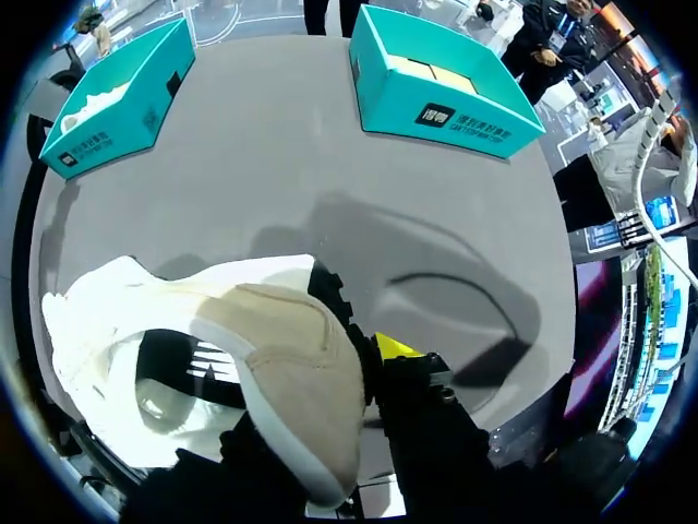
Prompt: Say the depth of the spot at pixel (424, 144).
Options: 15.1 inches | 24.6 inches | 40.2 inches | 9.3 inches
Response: 15.1 inches

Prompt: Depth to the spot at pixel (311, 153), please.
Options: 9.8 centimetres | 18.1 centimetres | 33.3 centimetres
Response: 33.3 centimetres

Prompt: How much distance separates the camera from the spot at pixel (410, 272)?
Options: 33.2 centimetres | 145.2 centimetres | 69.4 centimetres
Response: 33.2 centimetres

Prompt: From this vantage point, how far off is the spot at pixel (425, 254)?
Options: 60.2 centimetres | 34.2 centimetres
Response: 34.2 centimetres

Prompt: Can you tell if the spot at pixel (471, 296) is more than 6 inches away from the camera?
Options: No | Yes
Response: Yes

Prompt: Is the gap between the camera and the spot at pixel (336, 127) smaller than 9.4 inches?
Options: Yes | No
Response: No

